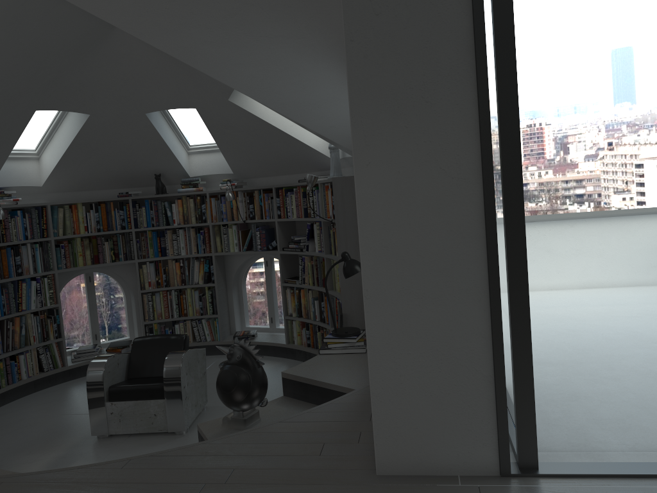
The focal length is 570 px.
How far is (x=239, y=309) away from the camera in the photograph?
7.52 m

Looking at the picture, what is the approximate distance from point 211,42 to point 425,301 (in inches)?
75.0

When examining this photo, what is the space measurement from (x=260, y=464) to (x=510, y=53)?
212 cm

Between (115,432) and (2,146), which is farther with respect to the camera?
(2,146)

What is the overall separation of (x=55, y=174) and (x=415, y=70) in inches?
213

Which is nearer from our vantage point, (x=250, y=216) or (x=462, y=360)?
(x=462, y=360)

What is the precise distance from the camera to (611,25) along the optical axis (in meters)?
16.2

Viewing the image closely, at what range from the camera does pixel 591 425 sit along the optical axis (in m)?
2.80

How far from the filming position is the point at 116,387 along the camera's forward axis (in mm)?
4803

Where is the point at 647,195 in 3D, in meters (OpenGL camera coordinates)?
(9.07, 0.96, -16.16)

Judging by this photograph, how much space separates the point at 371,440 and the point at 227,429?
1.10m

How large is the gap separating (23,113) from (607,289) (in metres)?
6.04

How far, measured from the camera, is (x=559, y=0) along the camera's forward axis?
1693 cm

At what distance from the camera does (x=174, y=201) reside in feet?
24.0

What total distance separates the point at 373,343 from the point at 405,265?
364 mm

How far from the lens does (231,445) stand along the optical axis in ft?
9.51

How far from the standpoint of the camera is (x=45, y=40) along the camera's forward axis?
4628mm

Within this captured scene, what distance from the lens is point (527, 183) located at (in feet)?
59.0

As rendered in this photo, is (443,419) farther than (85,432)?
No

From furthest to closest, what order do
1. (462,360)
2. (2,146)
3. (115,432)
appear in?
(2,146) → (115,432) → (462,360)

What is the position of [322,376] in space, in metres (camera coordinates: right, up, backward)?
(-0.04, -1.00, -3.86)

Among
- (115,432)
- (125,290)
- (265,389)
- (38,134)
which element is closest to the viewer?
(265,389)

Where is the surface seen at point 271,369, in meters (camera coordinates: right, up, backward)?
(-0.64, -1.57, -6.37)
